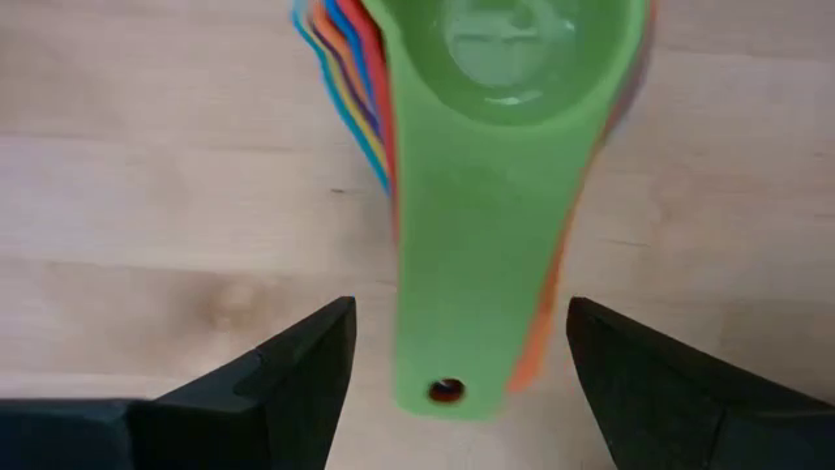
### Please give the horizontal and the vertical move that line up the jaws with the measuring cups at (502, 78). No need to be exact.
8 mm right, 57 mm up

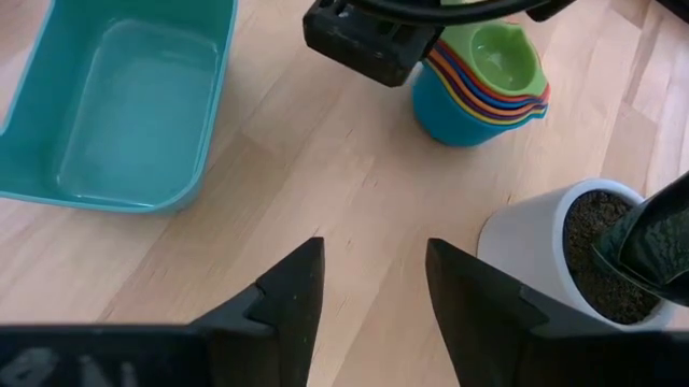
### Please give the horizontal and the vertical move that line up the jaws with the white pot at (587, 253). No need to be exact.
139 mm right, 52 mm down

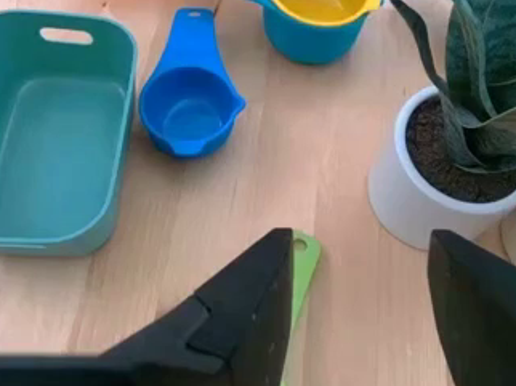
### Please give the horizontal and the vertical move that line up the jaws with the light blue cup at (313, 29). No need to be exact.
10 mm left, 19 mm up

